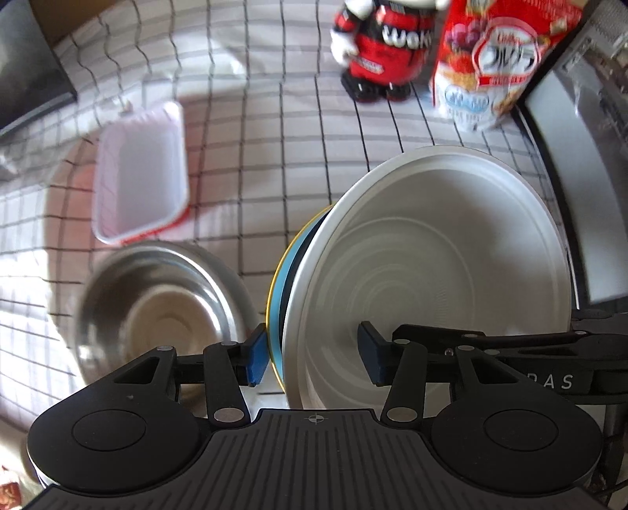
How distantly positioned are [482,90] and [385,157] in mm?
156

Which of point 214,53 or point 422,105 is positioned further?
point 422,105

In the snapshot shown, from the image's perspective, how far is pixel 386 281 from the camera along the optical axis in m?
0.150

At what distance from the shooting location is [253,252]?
29.2cm

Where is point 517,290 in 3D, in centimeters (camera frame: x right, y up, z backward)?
(10.9, -1.7, -13.1)

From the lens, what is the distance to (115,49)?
0.793 feet

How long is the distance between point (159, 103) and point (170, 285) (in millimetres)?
229

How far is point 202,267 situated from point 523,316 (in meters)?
0.224

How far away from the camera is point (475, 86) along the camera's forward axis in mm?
267

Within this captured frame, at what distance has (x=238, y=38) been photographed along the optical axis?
0.280 metres

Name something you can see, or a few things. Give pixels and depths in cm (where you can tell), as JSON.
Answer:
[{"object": "white plate", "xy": [423, 251], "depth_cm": 14.9}, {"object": "red-and-black figurine", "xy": [384, 47], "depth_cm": 24.4}, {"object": "pink-and-red rectangular plastic tub", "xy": [141, 173], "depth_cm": 30.4}, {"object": "grey appliance", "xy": [580, 164]}, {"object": "dark tray", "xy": [28, 74]}, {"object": "red cereal bag", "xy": [499, 59], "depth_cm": 23.2}]

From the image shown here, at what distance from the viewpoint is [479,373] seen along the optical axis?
7.8 cm

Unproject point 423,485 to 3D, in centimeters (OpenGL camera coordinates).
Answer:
(1.9, -4.0, -3.8)

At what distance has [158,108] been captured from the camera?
0.295 m

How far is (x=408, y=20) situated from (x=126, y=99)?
1.183 ft

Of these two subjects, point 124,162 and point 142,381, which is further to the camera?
point 124,162

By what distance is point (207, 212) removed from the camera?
299mm

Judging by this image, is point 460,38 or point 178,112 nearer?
point 460,38
